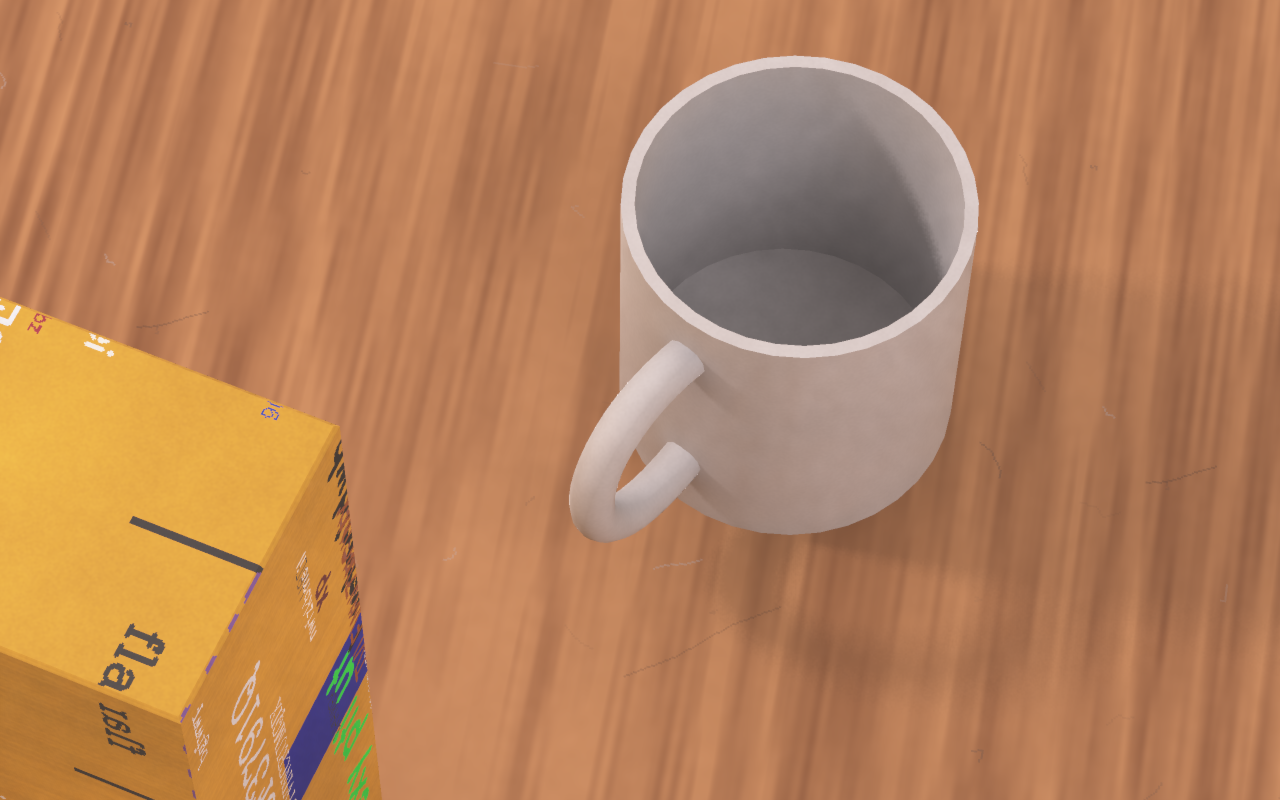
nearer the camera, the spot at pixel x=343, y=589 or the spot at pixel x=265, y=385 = The spot at pixel x=343, y=589.
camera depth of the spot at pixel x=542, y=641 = 0.931 metres.
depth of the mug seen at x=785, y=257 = 0.977 metres.
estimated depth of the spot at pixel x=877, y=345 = 0.878 metres.
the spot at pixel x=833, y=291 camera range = 0.972 metres.
